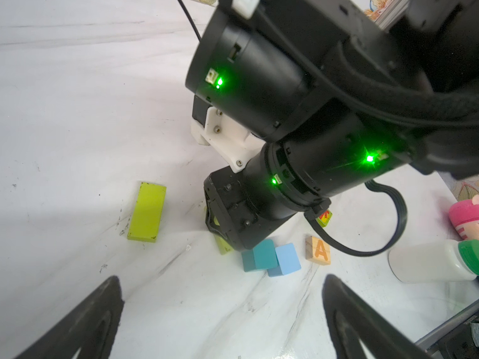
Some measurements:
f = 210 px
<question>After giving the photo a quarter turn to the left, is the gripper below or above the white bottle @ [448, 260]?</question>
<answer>Below</answer>
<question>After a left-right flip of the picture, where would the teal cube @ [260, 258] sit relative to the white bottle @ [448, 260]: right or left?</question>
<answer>Right</answer>
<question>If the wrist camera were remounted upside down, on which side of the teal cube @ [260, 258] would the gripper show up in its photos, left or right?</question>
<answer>Right</answer>
